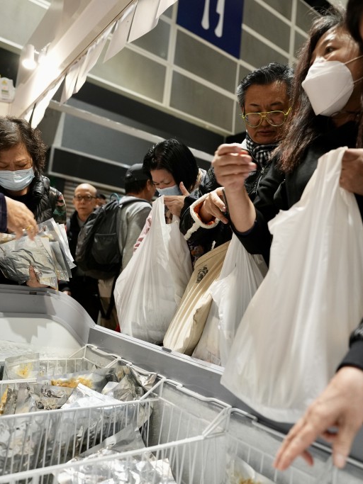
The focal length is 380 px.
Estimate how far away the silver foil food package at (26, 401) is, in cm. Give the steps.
Edge pixels: (24, 386), (24, 413)
Actual size: about 7.4 cm
Size in pixels = 413 - 386 = 27 px
Distance from the camera = focal length * actual size / size in pixels = 380 * 7.4 / 27 = 104.1 cm
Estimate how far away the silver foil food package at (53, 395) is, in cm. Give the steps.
Edge pixels: (32, 393), (70, 395)
Actual size: about 10.7 cm
Size in pixels = sqrt((70 - 32)^2 + (395 - 393)^2) = 38 px
Distance from the camera = focal length * actual size / size in pixels = 380 * 10.7 / 38 = 107.0 cm
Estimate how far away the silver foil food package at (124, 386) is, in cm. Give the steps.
Edge pixels: (102, 393), (136, 380)
Actual size: about 10.8 cm
Size in pixels = sqrt((136 - 102)^2 + (393 - 380)^2) = 36 px
Distance from the camera = focal length * actual size / size in pixels = 380 * 10.8 / 36 = 114.0 cm
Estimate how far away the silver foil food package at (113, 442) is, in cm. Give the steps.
Edge pixels: (78, 456), (143, 442)
Actual size: about 17.0 cm
Size in pixels = sqrt((143 - 78)^2 + (456 - 442)^2) = 66 px
Distance from the camera = focal length * actual size / size in pixels = 380 * 17.0 / 66 = 97.9 cm
